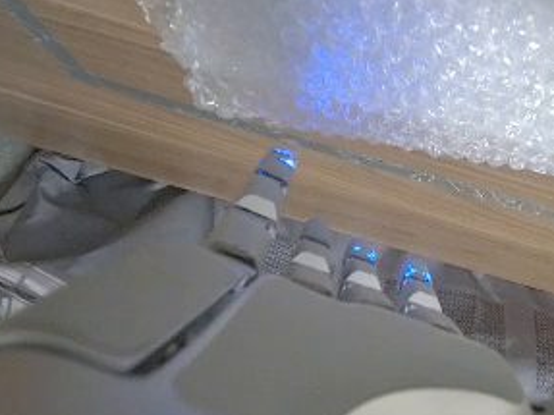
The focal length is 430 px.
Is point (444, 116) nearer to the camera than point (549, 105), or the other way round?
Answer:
point (549, 105)
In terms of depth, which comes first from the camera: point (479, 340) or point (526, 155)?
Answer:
point (526, 155)
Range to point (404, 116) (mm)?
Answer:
184 mm
